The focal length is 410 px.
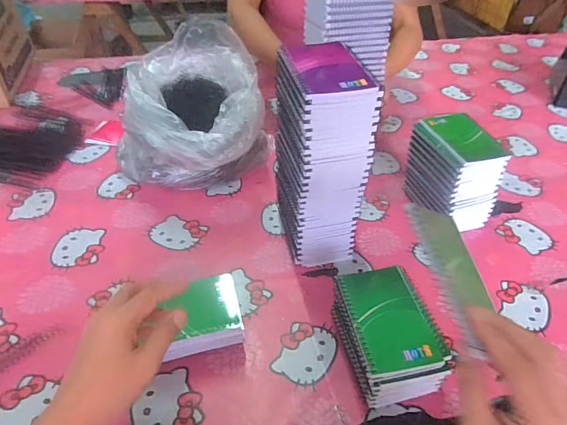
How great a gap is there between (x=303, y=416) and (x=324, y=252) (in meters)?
0.233

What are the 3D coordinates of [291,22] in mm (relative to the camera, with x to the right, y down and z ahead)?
(22, -488, 1062)

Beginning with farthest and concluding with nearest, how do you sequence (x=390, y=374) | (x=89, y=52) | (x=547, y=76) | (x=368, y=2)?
(x=89, y=52) > (x=547, y=76) > (x=368, y=2) > (x=390, y=374)

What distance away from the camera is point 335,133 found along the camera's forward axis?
1.541 ft

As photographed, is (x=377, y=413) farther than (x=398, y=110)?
No

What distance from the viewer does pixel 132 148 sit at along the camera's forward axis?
71.2 cm

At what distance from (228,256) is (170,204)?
0.546 feet

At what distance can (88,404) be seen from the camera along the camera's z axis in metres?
0.328

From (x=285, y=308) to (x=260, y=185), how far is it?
0.908 feet

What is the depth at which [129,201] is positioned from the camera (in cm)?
74.1

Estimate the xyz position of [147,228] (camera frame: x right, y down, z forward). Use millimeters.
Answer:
(-221, 27, 688)

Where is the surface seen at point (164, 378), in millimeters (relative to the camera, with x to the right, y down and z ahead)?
(-140, 196, 494)

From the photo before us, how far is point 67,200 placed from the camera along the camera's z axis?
0.739 meters

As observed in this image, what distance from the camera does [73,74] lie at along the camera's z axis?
3.682 ft

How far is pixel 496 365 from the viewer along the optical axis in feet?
0.886

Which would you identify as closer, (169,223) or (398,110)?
(169,223)

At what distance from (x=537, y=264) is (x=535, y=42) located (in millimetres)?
1117

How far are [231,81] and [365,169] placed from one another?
0.358m

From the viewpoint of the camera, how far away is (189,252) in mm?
646

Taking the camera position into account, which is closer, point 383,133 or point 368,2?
point 368,2

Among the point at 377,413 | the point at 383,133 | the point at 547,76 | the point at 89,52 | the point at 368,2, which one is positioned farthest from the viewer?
the point at 89,52

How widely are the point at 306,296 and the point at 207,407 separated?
188 millimetres

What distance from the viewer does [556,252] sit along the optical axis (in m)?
0.650
